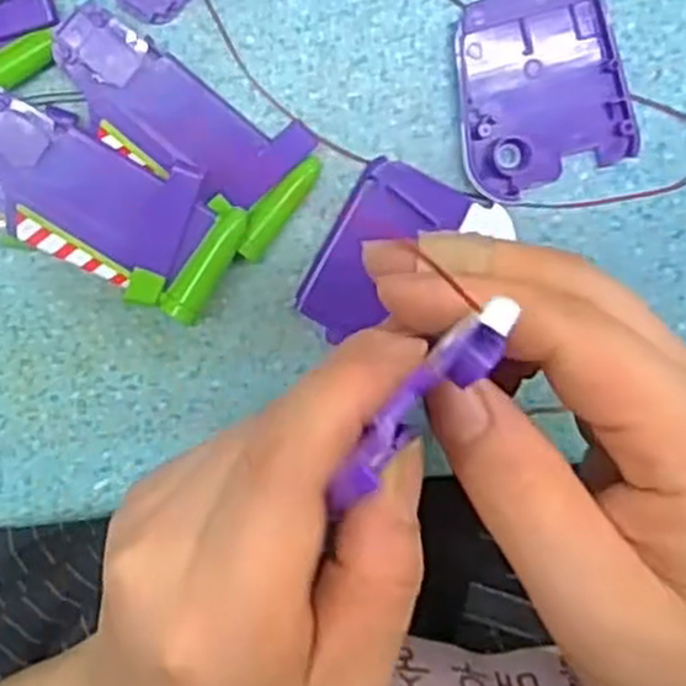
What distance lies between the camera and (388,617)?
0.22m

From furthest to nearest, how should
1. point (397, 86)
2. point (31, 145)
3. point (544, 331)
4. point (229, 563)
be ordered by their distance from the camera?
point (397, 86) > point (31, 145) > point (544, 331) > point (229, 563)

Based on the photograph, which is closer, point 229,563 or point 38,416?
point 229,563

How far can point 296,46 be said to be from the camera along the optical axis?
28.3 cm

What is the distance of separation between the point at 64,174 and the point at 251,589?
0.462 feet

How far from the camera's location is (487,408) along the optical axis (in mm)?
218

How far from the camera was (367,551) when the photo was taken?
0.21m

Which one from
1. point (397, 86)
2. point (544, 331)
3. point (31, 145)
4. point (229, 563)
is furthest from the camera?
point (397, 86)

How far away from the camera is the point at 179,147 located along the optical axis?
0.898 feet

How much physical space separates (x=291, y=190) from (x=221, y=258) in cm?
3.2

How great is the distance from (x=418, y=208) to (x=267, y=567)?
137 mm

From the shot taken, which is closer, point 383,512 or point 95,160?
point 383,512

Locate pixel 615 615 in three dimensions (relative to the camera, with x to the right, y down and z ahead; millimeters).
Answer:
(55, 55, 211)

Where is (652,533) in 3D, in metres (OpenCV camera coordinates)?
(0.063, 0.038, 0.213)

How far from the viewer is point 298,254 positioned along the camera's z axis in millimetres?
296

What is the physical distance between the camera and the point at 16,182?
0.26 meters

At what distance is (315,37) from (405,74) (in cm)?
3.1

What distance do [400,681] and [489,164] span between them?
6.61 inches

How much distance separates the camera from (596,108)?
0.976 feet

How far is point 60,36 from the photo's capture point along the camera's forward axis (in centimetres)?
25.9

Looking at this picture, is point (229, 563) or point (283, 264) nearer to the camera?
point (229, 563)

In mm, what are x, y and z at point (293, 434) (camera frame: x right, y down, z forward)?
(-11, 17, 188)

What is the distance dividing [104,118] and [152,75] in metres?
0.02
